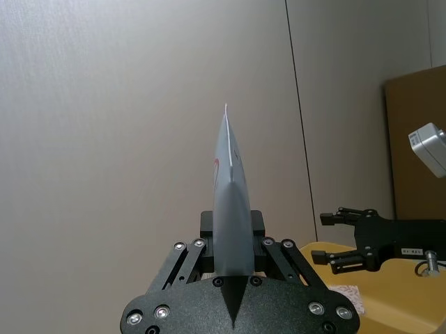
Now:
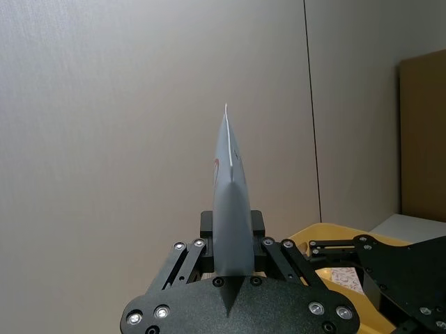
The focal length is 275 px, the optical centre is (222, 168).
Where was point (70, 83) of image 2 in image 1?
[67, 117]
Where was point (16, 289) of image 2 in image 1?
[11, 324]
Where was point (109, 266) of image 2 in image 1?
[106, 295]
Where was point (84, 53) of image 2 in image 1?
[81, 89]
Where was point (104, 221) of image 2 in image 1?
[101, 250]
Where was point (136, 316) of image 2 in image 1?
on the gripper
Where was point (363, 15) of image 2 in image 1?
[346, 40]
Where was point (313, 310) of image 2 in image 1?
on the gripper
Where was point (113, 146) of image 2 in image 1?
[110, 175]
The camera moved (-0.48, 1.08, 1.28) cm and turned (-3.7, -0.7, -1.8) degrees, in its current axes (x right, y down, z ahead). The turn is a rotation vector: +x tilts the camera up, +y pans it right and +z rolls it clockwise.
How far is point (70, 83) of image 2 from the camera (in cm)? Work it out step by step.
In image 1: (67, 117)
Lens distortion: small
Without the rotation = (67, 117) rotated by (3.7, 0.7, 1.8) degrees = (71, 94)
Disparity in y = 94 − 83 = 11 px
Pixels from centre = 94 − 168 = -74 px
Depth = (focal length × move down − pixels from centre × move ahead) / disparity = (275 × 1.08 − (-74) × 1.28) / 11 = (297 − (-94.72)) / 11 = 391.72 / 11 = 35.6 cm
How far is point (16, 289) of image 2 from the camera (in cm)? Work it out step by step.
In image 1: (11, 324)
Lens distortion: small
Without the rotation = (11, 324) rotated by (3.7, 0.7, 1.8) degrees = (19, 294)
Disparity in y = 294 − 289 = 5 px, too small to triangulate
Depth ≈ 32.6 cm
